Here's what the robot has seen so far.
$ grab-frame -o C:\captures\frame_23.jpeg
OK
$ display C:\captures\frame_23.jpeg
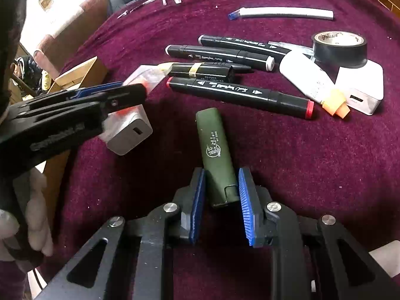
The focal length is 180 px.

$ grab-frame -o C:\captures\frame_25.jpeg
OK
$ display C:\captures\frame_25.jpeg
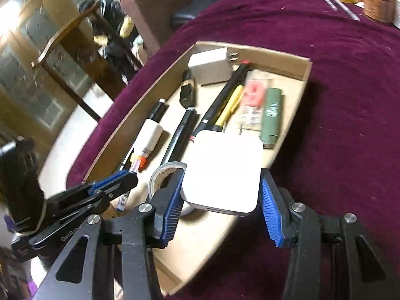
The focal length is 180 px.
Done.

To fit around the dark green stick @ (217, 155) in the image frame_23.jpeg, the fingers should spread 2 centimetres.
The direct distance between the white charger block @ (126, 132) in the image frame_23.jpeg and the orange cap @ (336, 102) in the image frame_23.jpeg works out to 18 centimetres.
